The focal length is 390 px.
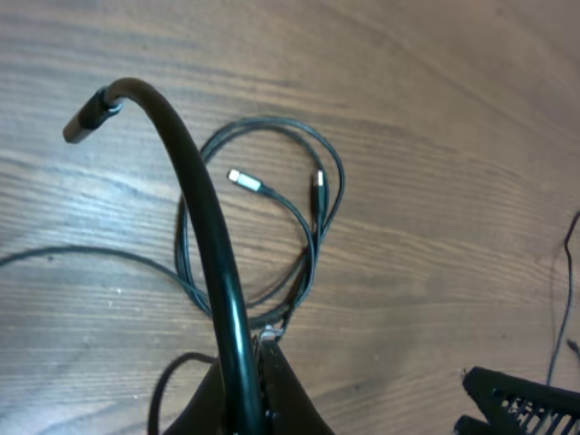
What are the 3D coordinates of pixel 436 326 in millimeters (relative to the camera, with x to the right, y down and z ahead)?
(179, 135, 500)

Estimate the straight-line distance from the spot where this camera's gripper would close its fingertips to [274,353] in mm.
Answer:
15

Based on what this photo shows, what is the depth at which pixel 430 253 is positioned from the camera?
495mm

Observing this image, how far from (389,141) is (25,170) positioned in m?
0.360

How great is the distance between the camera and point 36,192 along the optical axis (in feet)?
0.801

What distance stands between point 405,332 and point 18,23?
1.513 ft

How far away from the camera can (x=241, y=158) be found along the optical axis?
1.111 ft

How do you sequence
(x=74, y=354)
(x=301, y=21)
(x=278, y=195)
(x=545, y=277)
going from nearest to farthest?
(x=74, y=354)
(x=278, y=195)
(x=301, y=21)
(x=545, y=277)

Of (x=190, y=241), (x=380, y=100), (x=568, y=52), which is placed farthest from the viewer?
(x=568, y=52)

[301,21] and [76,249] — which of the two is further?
[301,21]

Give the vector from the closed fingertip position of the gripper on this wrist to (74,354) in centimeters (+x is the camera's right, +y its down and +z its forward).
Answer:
(-13.9, 6.0, 16.1)

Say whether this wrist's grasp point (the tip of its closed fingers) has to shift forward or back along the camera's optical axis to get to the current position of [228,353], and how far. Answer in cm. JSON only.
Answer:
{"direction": "back", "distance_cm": 2.8}

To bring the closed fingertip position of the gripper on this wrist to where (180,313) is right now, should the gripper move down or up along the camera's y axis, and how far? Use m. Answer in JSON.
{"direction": "down", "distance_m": 0.042}

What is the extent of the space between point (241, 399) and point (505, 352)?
0.642m

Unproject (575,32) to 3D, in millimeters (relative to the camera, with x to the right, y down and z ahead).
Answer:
(476, -311, 697)

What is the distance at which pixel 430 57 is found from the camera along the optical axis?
50.6 cm

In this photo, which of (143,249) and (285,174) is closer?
(143,249)

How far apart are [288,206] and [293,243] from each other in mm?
37

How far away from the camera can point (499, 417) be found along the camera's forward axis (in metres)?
0.223

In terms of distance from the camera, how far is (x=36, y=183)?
244 mm

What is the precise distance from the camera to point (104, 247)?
26.9 cm

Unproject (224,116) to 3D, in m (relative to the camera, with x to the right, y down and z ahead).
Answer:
(-0.056, -0.086, 0.330)

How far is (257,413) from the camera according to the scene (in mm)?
65

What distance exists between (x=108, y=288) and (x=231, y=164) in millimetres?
139

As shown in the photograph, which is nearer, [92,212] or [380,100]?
[92,212]

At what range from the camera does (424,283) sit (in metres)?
0.487

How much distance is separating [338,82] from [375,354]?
0.957 ft
